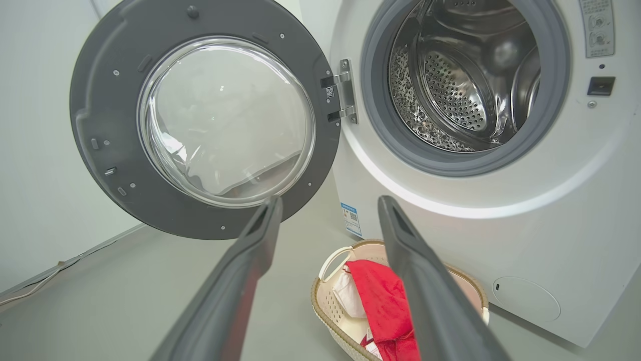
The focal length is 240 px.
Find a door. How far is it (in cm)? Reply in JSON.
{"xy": [100, 100], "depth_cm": 34.4}
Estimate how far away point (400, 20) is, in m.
0.432
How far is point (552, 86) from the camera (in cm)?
30.1
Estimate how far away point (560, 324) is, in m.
0.426
